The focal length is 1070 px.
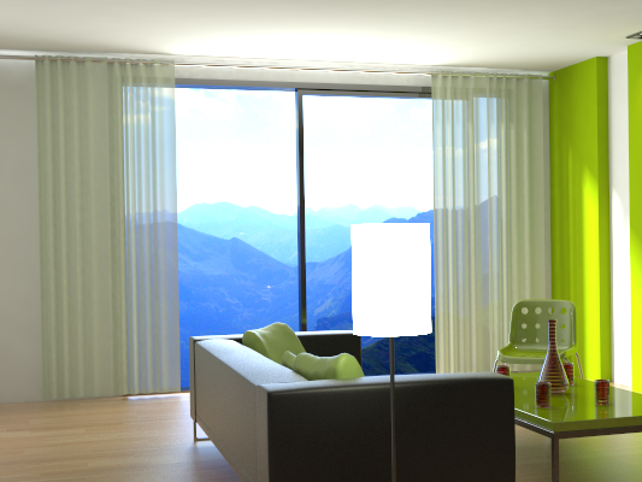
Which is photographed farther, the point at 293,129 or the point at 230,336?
the point at 293,129

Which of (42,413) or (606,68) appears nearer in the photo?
(42,413)

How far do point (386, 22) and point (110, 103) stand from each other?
241cm

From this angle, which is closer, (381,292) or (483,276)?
(381,292)

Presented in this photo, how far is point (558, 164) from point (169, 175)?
331cm

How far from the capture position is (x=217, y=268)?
14882mm

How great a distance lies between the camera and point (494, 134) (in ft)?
29.7

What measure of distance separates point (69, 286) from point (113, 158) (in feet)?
3.36

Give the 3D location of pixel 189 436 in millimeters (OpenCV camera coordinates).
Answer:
(-795, 1195, 6619)

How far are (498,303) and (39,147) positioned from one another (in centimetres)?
389

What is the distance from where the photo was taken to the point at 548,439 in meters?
6.15

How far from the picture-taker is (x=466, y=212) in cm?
903

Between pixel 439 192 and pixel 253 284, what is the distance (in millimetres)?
6419

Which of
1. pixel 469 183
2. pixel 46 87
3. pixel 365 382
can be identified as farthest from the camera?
pixel 469 183

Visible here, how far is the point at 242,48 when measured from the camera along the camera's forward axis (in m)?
8.15

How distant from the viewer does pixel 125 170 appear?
330 inches

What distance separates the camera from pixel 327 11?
682cm

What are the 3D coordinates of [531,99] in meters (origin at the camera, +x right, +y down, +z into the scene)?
(1.83, -1.23, 9.15)

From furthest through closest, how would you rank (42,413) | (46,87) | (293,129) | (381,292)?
(293,129)
(46,87)
(42,413)
(381,292)

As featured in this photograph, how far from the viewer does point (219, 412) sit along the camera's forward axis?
209 inches

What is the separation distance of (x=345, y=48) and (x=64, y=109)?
84.9 inches

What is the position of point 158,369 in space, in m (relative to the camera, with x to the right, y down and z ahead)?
(-1.25, 0.99, 8.41)

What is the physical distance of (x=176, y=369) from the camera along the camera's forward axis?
27.7 feet
